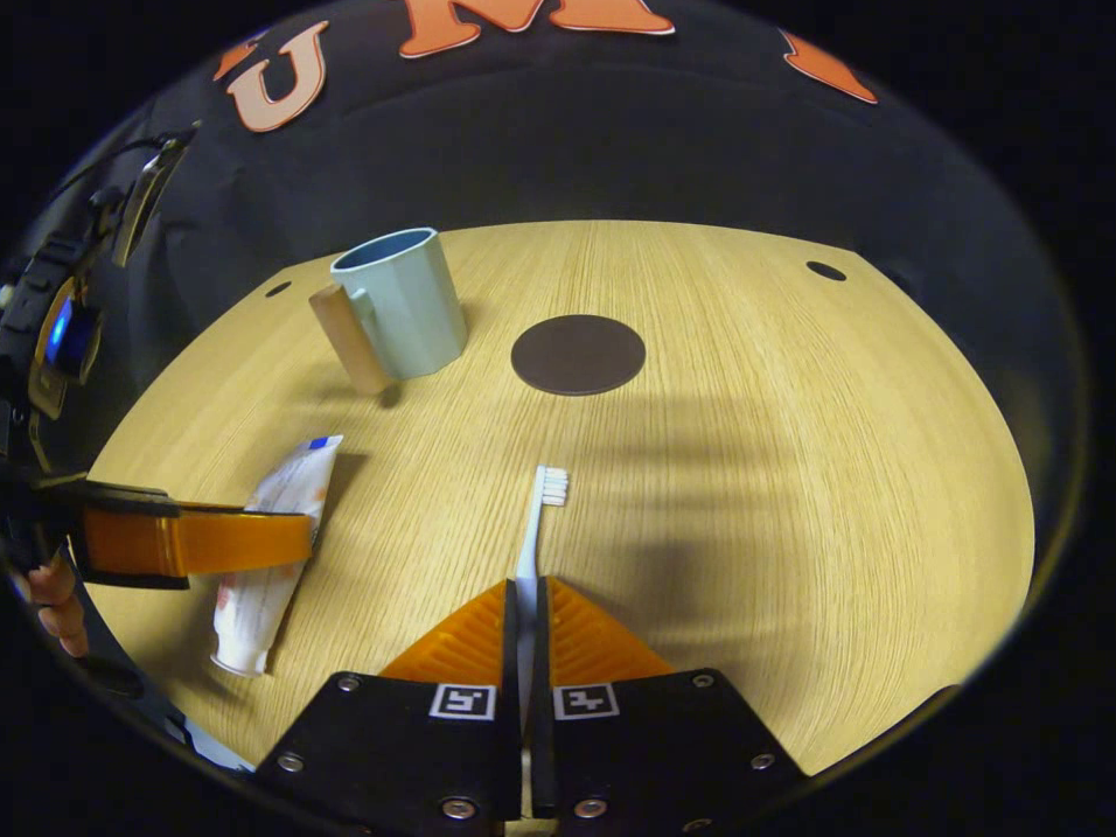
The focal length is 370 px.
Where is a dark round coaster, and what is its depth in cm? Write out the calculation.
Location: (581, 354)
Opposite edges: (511, 355), (644, 355)
Span in pixels = 644 − 511 = 133 px
Physical span ≈ 8.6 cm
Distance from the camera = focal length × physical span ÷ span in pixels = 370 × 8.6 ÷ 133 = 23.9 cm
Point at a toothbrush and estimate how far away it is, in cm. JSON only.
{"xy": [550, 482], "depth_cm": 17.1}
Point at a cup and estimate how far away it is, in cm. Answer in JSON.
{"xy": [390, 313], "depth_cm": 19.9}
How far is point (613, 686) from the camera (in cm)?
6.3
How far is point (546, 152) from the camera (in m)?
0.365
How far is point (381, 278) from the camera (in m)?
0.180
